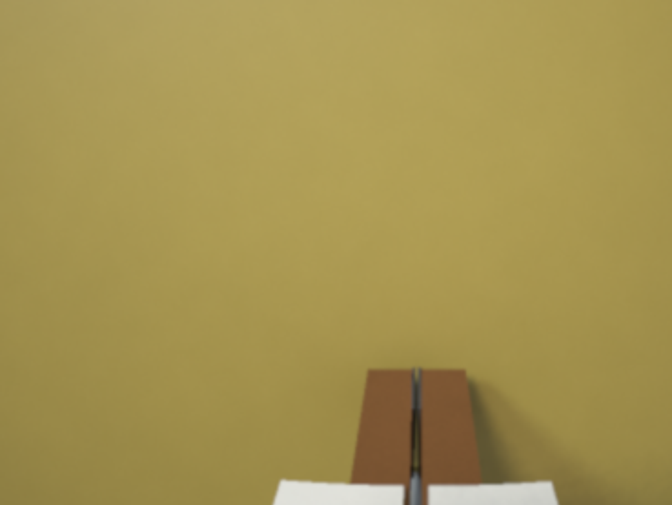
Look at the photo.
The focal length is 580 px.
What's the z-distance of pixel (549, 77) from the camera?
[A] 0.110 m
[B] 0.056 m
[A] 0.110 m
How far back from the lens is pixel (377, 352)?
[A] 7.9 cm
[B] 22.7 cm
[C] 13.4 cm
[C] 13.4 cm
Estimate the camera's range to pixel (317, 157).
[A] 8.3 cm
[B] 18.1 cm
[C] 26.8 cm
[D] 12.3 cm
[D] 12.3 cm
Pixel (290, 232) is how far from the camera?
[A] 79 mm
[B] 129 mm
[B] 129 mm
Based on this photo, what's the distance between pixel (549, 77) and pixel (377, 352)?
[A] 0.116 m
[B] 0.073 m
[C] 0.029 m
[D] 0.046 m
[B] 0.073 m
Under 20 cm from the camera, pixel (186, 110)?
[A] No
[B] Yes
[B] Yes
